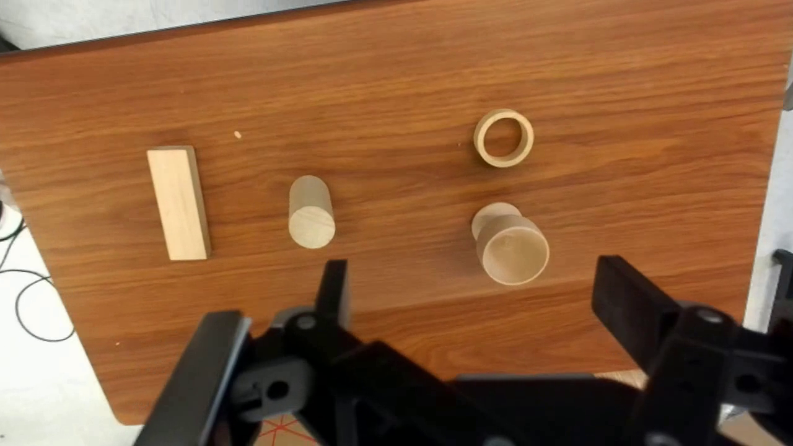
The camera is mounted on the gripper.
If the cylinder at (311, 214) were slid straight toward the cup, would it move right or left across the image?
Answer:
Right
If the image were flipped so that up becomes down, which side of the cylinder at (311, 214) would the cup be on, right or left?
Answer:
Right
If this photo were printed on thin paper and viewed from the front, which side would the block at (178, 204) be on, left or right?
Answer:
Left
